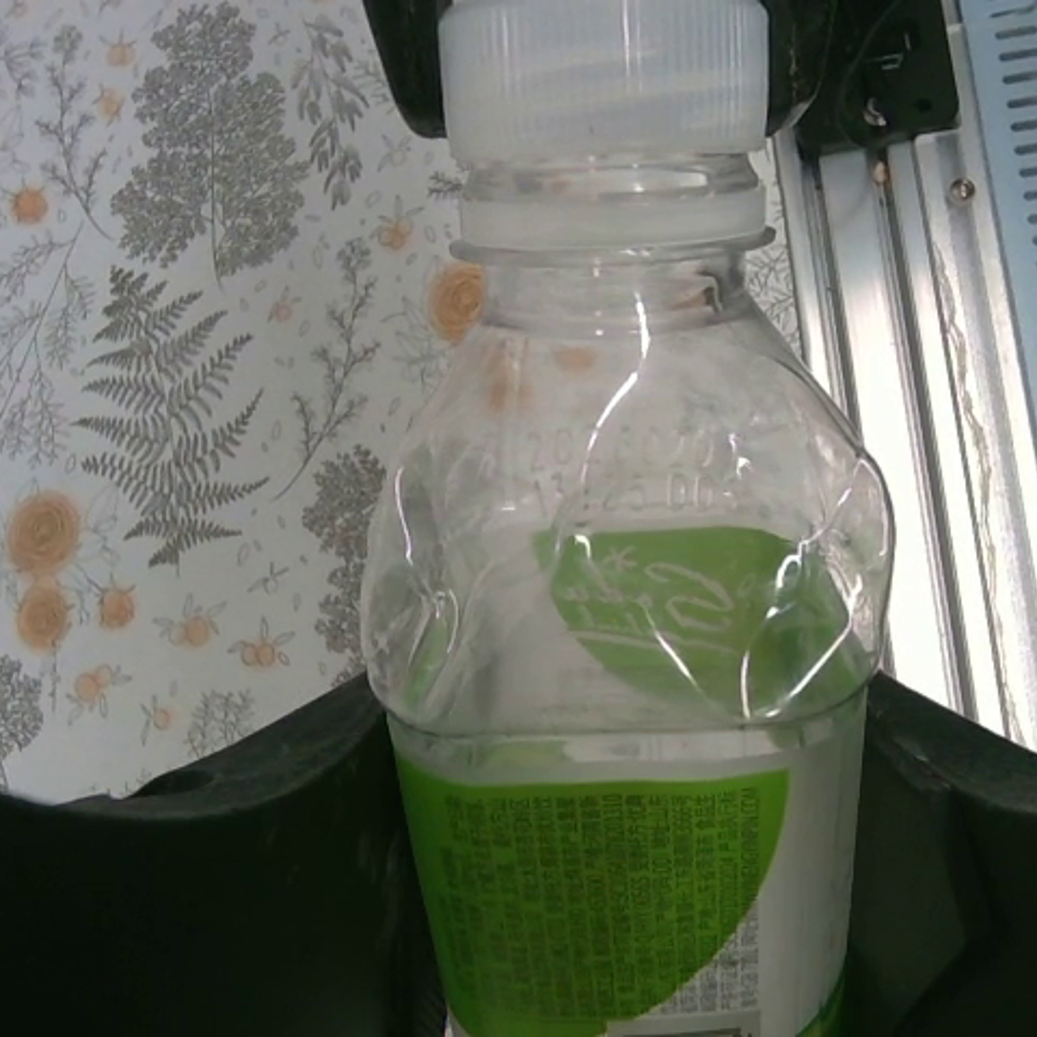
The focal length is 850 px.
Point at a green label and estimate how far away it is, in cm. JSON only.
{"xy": [582, 901], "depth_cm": 8.2}
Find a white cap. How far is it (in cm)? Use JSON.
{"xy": [547, 76], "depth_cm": 7.1}
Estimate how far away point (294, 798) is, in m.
0.071
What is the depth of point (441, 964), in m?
0.095
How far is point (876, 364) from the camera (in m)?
0.364
